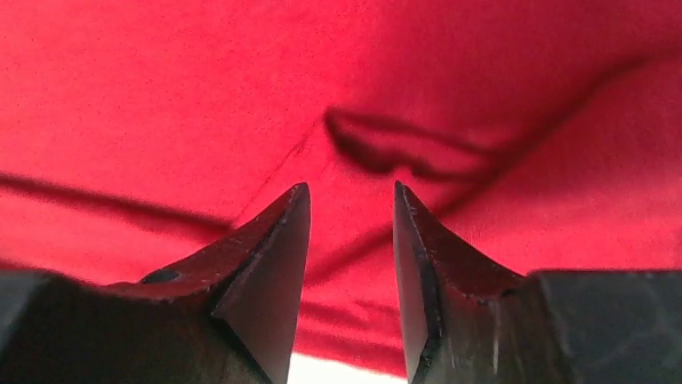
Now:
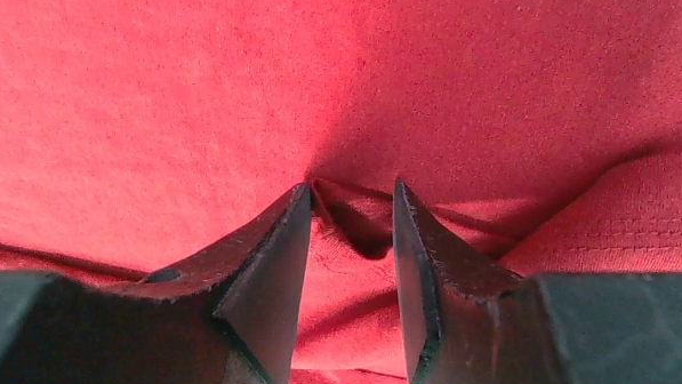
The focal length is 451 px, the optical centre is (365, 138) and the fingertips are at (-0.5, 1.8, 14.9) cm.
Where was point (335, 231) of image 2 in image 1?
[343, 161]
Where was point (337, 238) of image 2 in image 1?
[346, 167]
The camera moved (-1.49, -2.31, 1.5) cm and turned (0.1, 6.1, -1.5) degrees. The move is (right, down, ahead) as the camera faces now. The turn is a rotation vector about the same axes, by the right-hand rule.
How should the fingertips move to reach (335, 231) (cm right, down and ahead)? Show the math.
In image 1: (343, 161)
Lens distortion: small
Corrected for the turn = (343, 161) rotated by (-0.1, -6.1, 1.5) degrees = (294, 161)
Disparity in y = 161 - 231 = -70 px
Pixels from centre = 161 - 138 = 23 px
Depth = (focal length * move down - pixels from centre * move ahead) / disparity = (451 * (-2.31) - 23 * 1.5) / (-70) = (-1041.81 - 34.5) / (-70) = -1076.31 / (-70) = 15.4 cm
Right of the camera = (x - centre x) * depth / focal length = (335 - 365) * 15.4 / 451 = -1.0 cm
Down from the camera = (y - centre y) * depth / focal length = (231 - 138) * 15.4 / 451 = 3.2 cm
Offset = (right, down, depth) - fingertips = (-1.0, 3.2, 15.4) - (-0.5, 1.8, 14.9) = (-0.5, 1.4, 0.5) cm
Between the fingers? maybe
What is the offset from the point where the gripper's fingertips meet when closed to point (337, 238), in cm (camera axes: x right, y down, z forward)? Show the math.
In image 1: (346, 167)
Lens distortion: small
Corrected for the turn = (346, 167) rotated by (-0.1, -6.1, 1.5) degrees = (297, 167)
Disparity in y = 167 - 238 = -71 px
Pixels from centre = 167 - 138 = 29 px
Depth = (focal length * move down - pixels from centre * move ahead) / disparity = (451 * (-2.31) - 29 * 1.5) / (-71) = (-1041.81 - 43.5) / (-71) = -1085.31 / (-71) = 15.3 cm
Right of the camera = (x - centre x) * depth / focal length = (337 - 365) * 15.3 / 451 = -0.9 cm
Down from the camera = (y - centre y) * depth / focal length = (238 - 138) * 15.3 / 451 = 3.4 cm
Offset = (right, down, depth) - fingertips = (-0.9, 3.4, 15.3) - (-0.5, 1.8, 14.9) = (-0.4, 1.6, 0.4) cm
Between the fingers? maybe
